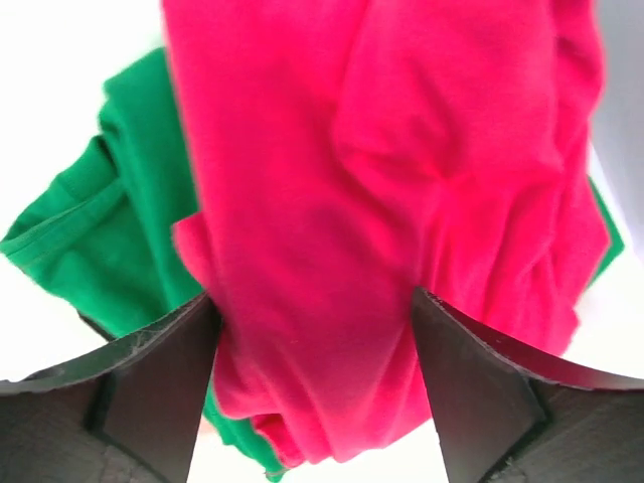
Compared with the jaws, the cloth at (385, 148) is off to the right.
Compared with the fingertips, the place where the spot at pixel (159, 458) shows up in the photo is lower.
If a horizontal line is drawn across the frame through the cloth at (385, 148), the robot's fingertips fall below it.
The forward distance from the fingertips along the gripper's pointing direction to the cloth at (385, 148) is 2.8 centimeters.
